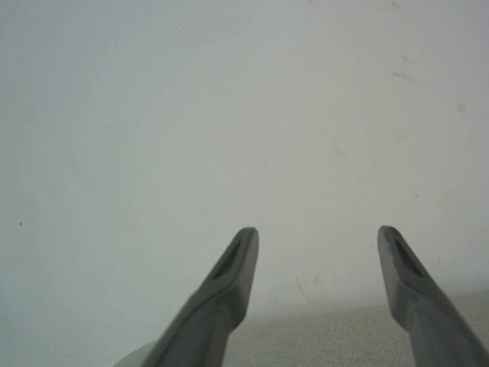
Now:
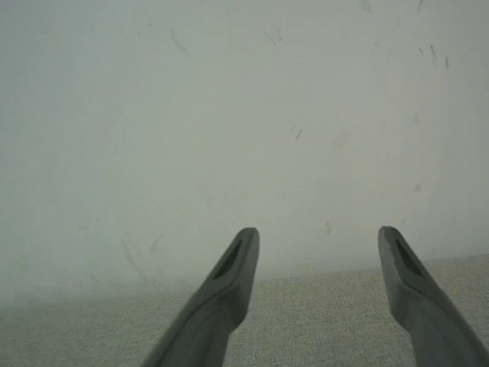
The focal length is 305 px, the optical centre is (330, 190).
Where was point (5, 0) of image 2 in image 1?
[239, 136]
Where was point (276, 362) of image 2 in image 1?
hidden
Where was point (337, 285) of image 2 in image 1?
[462, 305]
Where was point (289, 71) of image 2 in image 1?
[410, 158]
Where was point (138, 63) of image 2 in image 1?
[315, 165]
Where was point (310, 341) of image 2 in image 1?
hidden
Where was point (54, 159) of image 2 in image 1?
[260, 225]
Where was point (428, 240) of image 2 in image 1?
out of view
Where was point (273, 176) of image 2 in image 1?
[398, 227]
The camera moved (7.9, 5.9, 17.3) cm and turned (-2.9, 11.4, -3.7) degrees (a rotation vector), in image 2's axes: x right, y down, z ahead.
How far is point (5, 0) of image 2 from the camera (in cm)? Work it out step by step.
Same point in image 1: (239, 136)
Lens distortion: too large to triangulate
Estimated depth ≈ 26.3 cm
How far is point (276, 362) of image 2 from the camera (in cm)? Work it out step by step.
Same point in image 1: hidden, so can't triangulate
Estimated depth ≈ 19.2 cm
